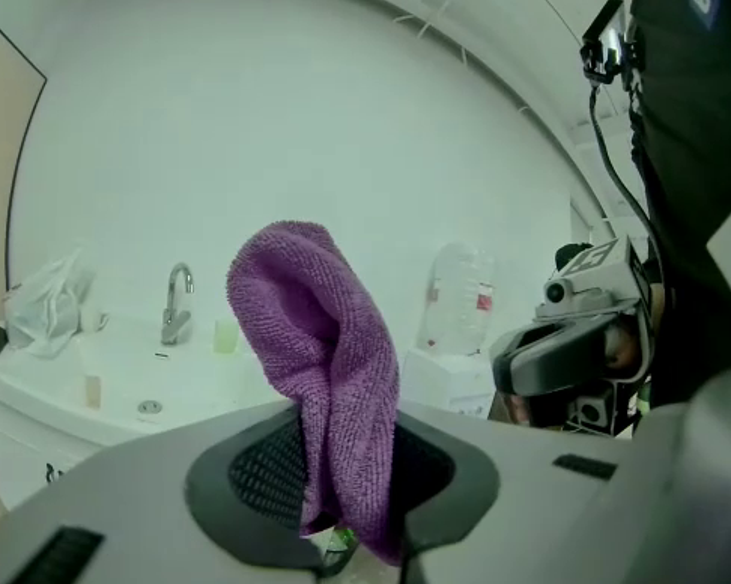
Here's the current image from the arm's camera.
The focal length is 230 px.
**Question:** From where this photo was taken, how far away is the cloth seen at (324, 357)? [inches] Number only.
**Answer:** 3.8

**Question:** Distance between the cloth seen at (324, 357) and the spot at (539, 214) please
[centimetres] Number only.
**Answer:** 212.9

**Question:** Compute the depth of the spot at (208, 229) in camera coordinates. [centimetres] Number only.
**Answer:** 65.0

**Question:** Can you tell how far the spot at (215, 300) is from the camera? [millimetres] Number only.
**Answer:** 680

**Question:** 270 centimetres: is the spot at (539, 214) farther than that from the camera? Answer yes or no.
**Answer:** No.

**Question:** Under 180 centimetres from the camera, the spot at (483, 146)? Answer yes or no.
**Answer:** Yes.

